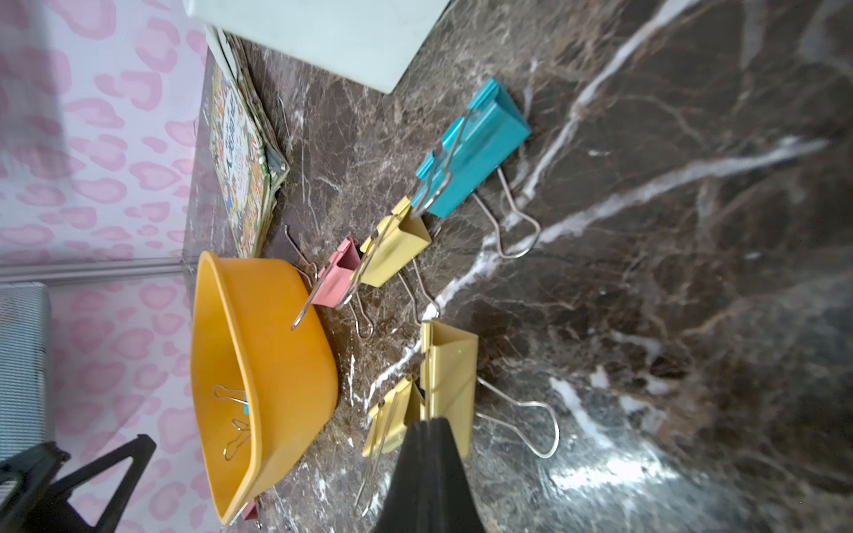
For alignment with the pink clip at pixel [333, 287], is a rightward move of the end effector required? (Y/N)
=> N.
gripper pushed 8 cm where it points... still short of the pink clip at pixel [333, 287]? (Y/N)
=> Y.
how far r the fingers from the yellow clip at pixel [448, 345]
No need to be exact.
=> 3 cm.
